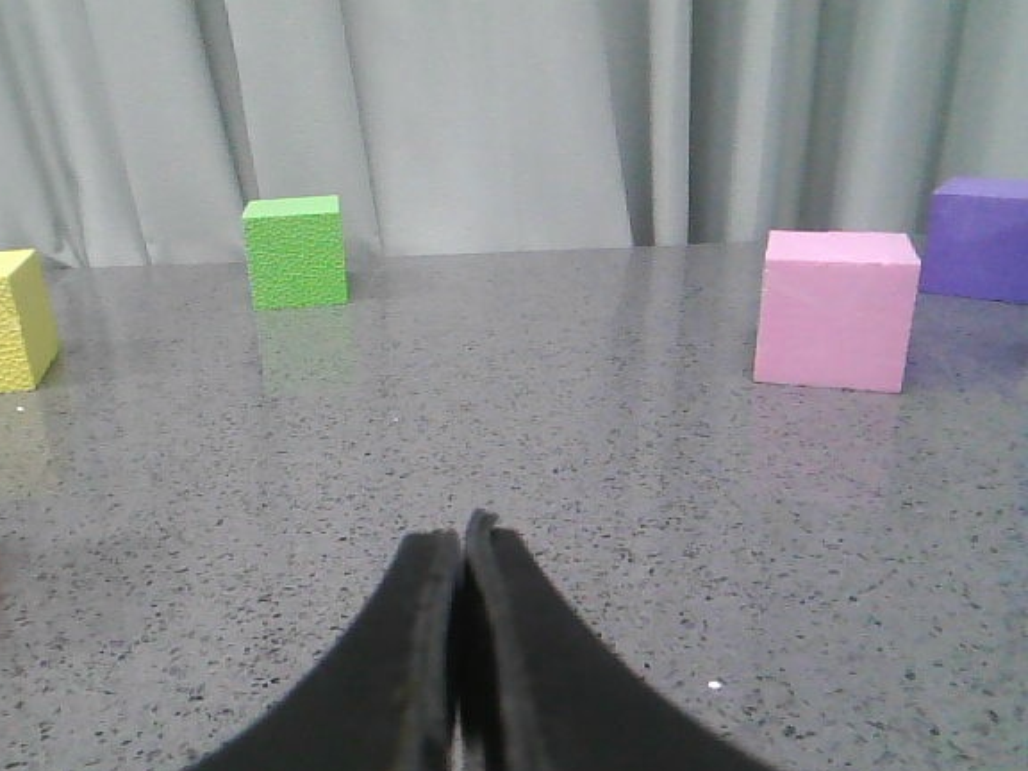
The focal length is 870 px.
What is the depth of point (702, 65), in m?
0.66
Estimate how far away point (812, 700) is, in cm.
22.2
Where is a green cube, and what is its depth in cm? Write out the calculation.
Location: (297, 254)
Opposite edges: (291, 199), (299, 306)
Size in pixels = sqrt((299 - 291)^2 + (306 - 199)^2) = 107 px
True size ≈ 6.9 cm
Depth = focal length * true size / size in pixels = 870 * 6.9 / 107 = 56.1 cm
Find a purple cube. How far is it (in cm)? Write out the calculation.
Location: (978, 215)
Opposite edges: (973, 297), (981, 178)
Size in pixels = sqrt((981 - 973)^2 + (297 - 178)^2) = 119 px
True size ≈ 7.2 cm
Depth = focal length * true size / size in pixels = 870 * 7.2 / 119 = 52.6 cm
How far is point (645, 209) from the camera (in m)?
0.69
